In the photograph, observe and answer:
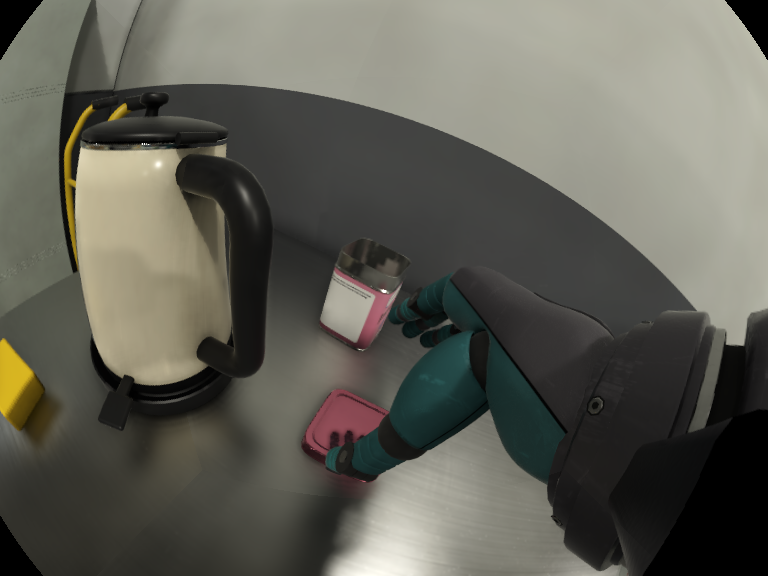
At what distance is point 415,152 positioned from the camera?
401 millimetres

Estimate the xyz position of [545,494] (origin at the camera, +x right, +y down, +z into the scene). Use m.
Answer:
(0.193, 0.247, 0.212)

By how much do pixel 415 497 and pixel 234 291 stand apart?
0.226 metres

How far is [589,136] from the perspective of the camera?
0.297 metres

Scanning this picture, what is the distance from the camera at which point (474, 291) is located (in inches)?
3.92

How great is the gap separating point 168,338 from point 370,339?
229 millimetres

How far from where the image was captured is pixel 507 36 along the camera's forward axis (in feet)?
0.874

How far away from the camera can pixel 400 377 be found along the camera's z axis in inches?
12.54

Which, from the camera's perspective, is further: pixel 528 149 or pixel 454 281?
pixel 528 149

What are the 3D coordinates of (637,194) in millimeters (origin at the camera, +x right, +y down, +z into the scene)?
(441, -163, 299)

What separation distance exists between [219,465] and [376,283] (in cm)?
23.3

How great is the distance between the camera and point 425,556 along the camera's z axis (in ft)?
0.463

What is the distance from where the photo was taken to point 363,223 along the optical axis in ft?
1.570

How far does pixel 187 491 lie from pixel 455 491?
0.239 metres

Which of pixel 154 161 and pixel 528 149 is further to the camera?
pixel 528 149

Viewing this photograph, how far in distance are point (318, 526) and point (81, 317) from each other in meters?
0.347

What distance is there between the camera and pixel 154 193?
4.16 inches

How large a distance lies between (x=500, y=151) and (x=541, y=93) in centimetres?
13.1

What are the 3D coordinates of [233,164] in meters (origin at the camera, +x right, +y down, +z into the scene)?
(-0.075, -0.062, 0.110)

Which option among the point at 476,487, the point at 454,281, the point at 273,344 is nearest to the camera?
the point at 454,281

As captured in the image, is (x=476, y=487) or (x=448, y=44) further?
(x=448, y=44)

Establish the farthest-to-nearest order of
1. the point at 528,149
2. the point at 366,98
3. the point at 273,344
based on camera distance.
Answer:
the point at 366,98, the point at 528,149, the point at 273,344

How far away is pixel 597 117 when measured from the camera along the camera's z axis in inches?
10.89
